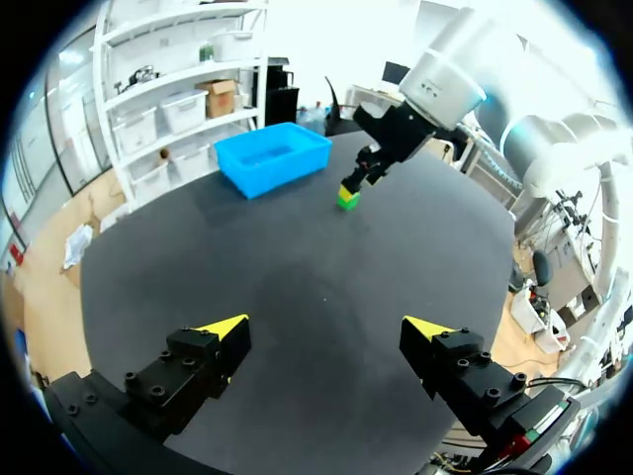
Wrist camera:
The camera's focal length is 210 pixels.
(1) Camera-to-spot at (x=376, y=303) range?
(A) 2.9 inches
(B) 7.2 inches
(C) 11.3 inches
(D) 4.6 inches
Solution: C
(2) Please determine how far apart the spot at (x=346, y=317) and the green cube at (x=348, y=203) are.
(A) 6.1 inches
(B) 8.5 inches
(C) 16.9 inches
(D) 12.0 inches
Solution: B
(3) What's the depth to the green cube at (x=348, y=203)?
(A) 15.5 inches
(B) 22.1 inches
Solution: A
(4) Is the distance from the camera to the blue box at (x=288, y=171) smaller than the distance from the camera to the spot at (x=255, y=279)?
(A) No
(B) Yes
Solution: A
